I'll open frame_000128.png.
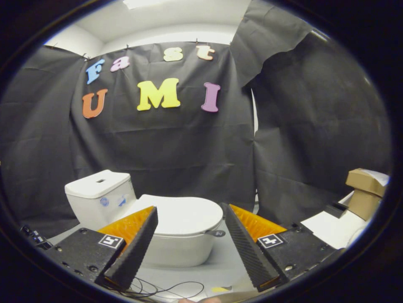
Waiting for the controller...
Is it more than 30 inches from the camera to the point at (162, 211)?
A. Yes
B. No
B. No

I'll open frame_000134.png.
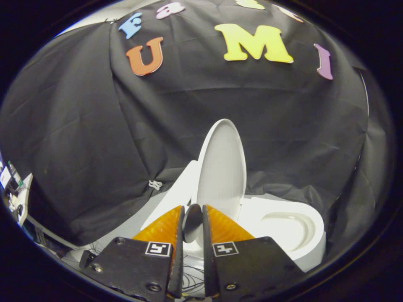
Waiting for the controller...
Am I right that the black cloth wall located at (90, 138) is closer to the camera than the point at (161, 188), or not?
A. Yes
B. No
A. Yes

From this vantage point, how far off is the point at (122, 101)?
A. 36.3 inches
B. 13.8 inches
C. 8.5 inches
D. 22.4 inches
A. 36.3 inches

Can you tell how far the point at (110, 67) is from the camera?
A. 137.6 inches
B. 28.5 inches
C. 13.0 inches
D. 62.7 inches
B. 28.5 inches

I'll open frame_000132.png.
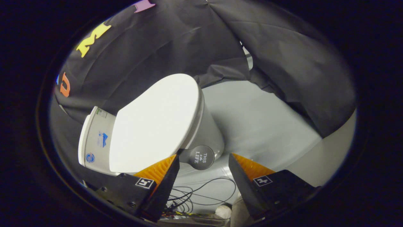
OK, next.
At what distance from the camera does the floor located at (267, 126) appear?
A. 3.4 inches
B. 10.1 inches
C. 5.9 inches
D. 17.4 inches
D. 17.4 inches

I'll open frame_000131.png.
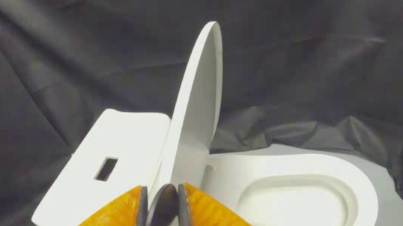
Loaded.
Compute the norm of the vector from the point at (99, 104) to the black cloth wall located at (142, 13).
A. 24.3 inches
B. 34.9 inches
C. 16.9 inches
A. 24.3 inches

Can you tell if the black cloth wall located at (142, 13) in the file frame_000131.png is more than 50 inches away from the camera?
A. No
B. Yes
A. No

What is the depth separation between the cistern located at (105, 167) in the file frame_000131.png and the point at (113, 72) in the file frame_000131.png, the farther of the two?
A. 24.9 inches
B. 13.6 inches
A. 24.9 inches

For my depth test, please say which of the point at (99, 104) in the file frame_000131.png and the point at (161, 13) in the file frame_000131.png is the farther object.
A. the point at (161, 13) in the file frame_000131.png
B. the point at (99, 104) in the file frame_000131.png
B. the point at (99, 104) in the file frame_000131.png

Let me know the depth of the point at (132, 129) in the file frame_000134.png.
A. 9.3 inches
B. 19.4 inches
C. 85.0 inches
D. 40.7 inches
D. 40.7 inches

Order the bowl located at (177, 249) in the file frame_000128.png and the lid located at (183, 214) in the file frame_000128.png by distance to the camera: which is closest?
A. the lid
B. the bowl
B. the bowl

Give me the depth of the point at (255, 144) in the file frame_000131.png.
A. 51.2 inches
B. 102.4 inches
A. 51.2 inches

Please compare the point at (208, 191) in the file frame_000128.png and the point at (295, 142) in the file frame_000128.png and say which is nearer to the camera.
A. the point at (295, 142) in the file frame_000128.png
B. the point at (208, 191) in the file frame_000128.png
A. the point at (295, 142) in the file frame_000128.png

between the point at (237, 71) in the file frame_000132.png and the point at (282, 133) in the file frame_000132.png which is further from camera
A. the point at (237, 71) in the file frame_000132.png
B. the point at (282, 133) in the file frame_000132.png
A. the point at (237, 71) in the file frame_000132.png

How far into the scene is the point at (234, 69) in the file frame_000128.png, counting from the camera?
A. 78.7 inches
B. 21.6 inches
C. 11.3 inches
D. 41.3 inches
D. 41.3 inches

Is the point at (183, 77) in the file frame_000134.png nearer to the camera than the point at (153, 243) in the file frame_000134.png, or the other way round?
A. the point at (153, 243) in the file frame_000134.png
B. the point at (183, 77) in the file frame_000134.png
A. the point at (153, 243) in the file frame_000134.png

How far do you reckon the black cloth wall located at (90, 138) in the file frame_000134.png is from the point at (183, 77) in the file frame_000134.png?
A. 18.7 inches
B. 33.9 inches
B. 33.9 inches

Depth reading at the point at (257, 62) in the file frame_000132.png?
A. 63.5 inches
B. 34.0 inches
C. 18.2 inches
C. 18.2 inches

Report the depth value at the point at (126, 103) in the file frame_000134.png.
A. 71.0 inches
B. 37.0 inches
B. 37.0 inches

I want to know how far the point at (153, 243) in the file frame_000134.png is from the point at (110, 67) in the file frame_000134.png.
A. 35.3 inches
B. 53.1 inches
B. 53.1 inches

